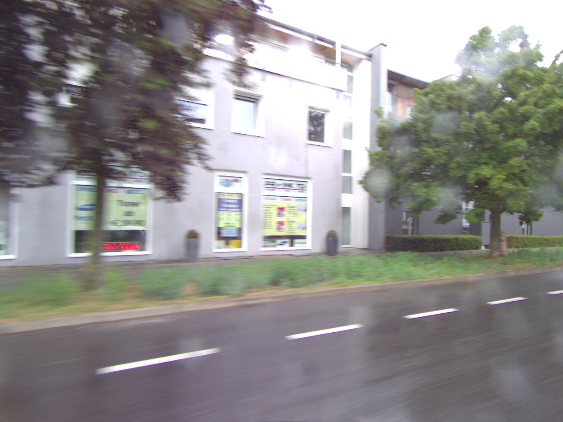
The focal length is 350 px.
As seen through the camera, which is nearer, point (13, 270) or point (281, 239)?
point (13, 270)

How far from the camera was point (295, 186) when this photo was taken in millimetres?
14359

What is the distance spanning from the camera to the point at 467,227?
63.9ft

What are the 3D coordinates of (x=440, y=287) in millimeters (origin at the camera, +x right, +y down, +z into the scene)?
(3490, 1611, 7496)

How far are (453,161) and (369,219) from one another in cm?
772

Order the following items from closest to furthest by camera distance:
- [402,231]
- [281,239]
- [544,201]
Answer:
[544,201] → [281,239] → [402,231]

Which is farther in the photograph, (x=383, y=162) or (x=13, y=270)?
(x=383, y=162)

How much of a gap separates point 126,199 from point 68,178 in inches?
66.0

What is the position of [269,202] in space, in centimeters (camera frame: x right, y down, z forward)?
(-48, -32, 1374)

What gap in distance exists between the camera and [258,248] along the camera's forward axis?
13325 mm

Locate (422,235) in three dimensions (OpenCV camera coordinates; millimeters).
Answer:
(6654, 1092, 16164)

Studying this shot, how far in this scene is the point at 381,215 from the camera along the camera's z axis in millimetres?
16731

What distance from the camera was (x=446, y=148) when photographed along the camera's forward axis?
9.56 metres

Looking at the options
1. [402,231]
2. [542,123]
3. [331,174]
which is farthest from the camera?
[402,231]

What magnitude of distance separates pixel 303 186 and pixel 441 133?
19.7 feet

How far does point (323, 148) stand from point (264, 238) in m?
4.47

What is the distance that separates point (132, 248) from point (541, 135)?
494 inches

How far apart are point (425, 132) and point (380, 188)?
2259 mm

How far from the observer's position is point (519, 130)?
28.6 feet

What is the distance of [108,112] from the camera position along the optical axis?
590 centimetres

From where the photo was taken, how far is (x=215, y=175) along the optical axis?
1264 centimetres

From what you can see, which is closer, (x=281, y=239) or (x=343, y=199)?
(x=281, y=239)

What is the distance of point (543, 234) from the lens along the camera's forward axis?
862 inches
